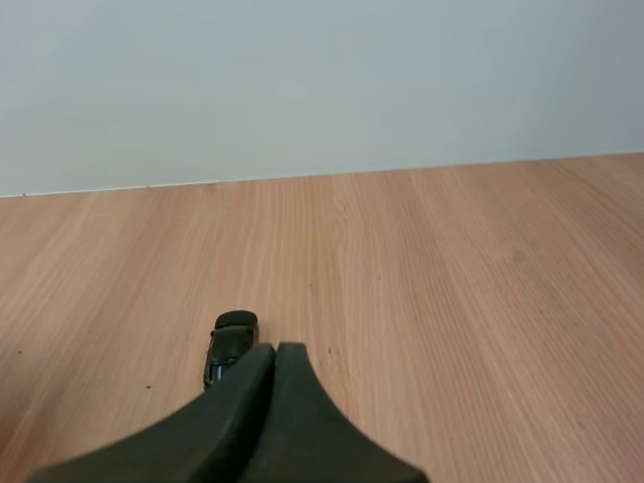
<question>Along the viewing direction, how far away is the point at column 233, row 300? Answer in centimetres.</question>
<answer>33.2 centimetres</answer>
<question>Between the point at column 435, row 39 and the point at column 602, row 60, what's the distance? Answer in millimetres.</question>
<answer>172 millimetres</answer>
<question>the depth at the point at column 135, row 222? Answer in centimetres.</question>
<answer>43.3 centimetres</answer>
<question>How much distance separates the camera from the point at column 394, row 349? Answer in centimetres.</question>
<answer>28.3 centimetres</answer>
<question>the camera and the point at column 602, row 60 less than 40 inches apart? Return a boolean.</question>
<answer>True</answer>
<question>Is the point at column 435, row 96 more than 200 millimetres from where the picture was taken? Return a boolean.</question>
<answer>True</answer>
